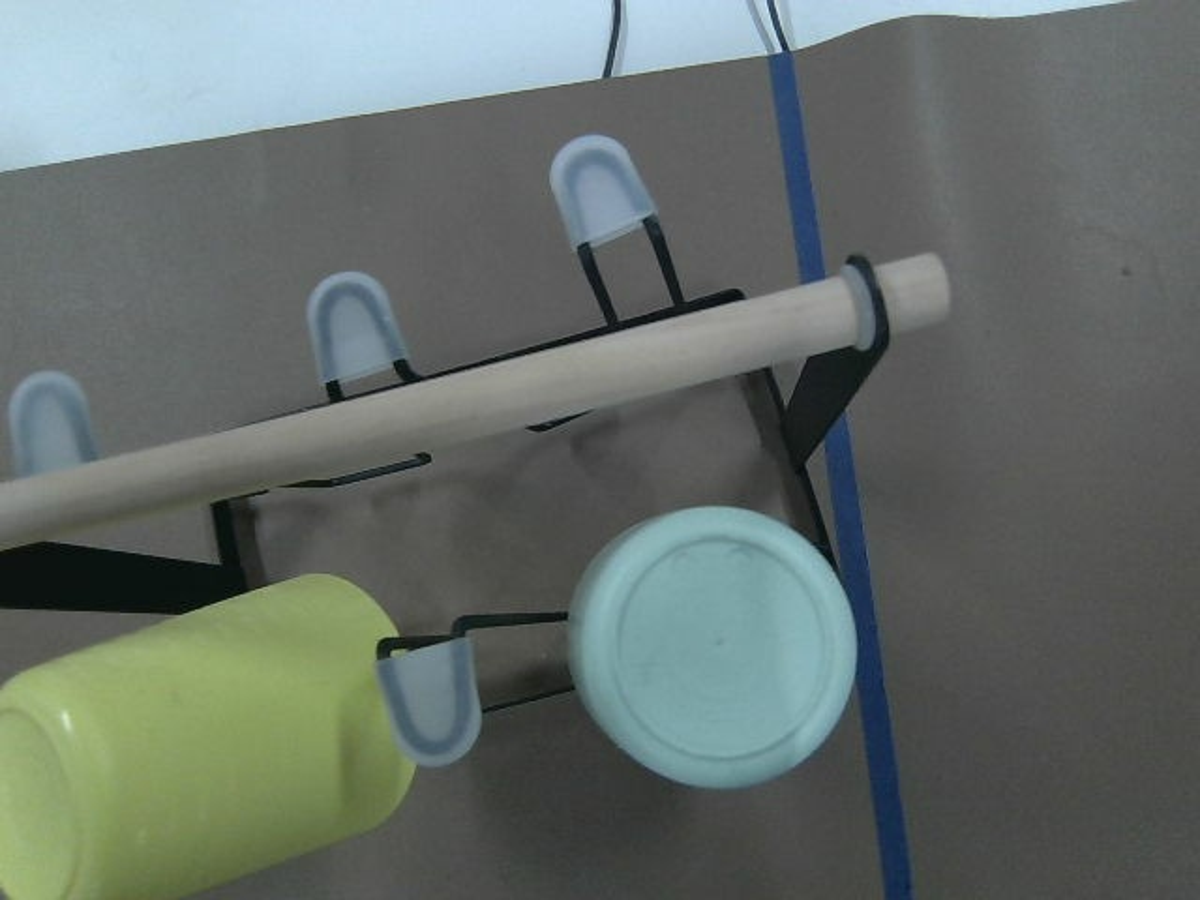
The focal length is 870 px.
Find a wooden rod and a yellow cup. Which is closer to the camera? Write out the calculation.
Wooden rod: at (471, 402), depth: about 17.0 cm
Yellow cup: at (209, 752), depth: about 19.2 cm
Depths: 17.0 < 19.2
Closer: wooden rod
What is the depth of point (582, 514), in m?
0.344
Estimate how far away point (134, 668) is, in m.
0.195
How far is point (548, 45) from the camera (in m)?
0.484
